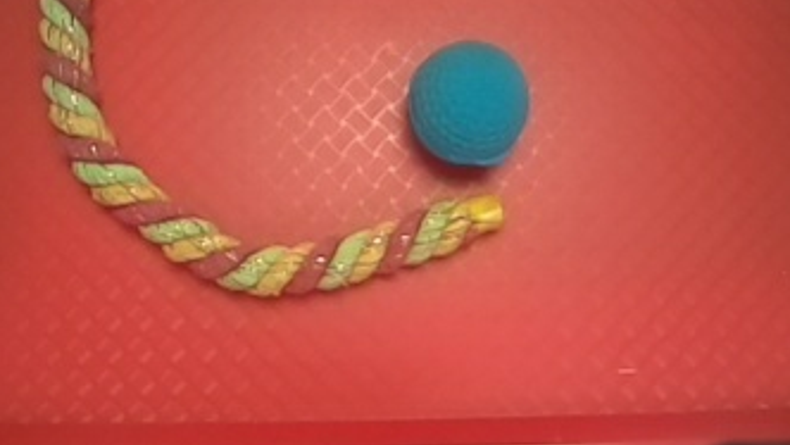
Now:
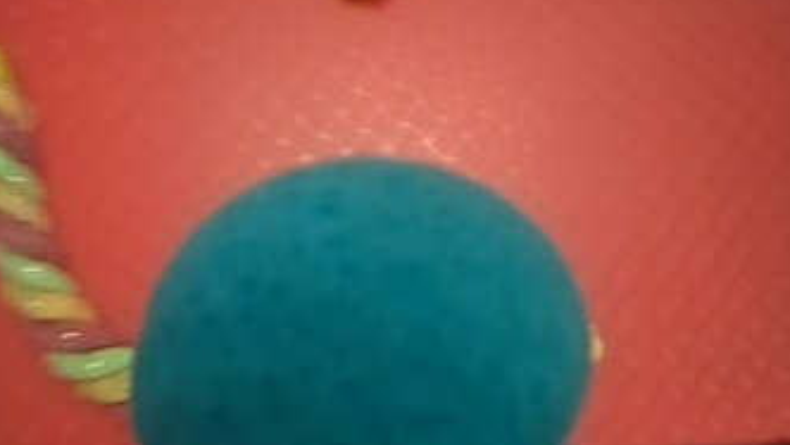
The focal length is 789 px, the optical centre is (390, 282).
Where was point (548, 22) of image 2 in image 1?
out of view
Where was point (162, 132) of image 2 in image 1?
[187, 13]
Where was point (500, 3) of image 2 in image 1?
out of view
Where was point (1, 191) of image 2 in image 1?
[61, 38]
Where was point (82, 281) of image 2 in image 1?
[108, 114]
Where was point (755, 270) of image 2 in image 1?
[644, 179]
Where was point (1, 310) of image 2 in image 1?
[46, 124]
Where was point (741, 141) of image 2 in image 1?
[643, 76]
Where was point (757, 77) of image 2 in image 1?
[664, 27]
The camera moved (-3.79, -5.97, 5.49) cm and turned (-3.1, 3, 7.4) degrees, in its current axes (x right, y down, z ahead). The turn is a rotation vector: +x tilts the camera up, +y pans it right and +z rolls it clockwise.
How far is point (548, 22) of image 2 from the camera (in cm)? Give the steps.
Match in image 1: out of view, so can't triangulate
Depth by eye: about 22.7 cm
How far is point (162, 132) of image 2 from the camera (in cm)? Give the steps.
Match in image 1: (187, 13)
Lens distortion: small
Without the rotation = (187, 13) rotated by (3.1, -3, -7.4) degrees = (101, -8)
Shift in y = -8 - 132 = -140 px
Pixels from centre = -8 - 282 = -290 px
Depth = (focal length * move down - pixels from centre * move ahead) / shift = (789 * (-5.97) - (-290) * 5.49) / (-140) = (-4710.33 - (-1592.1)) / (-140) = -3118.23 / (-140) = 22.3 cm
